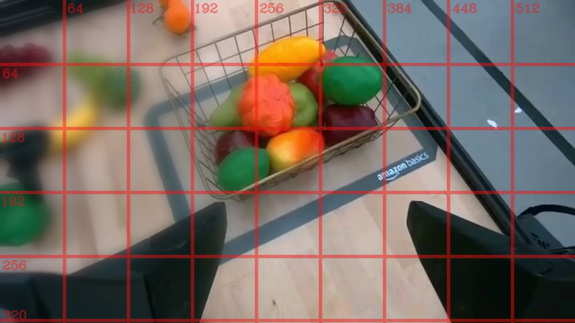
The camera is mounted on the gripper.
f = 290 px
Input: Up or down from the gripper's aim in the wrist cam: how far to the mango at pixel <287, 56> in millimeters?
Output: up by 54 millimeters
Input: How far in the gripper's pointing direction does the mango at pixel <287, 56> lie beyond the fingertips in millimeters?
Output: 325 millimeters
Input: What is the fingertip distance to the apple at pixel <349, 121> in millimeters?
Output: 326 millimeters
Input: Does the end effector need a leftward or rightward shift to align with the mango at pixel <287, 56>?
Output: left
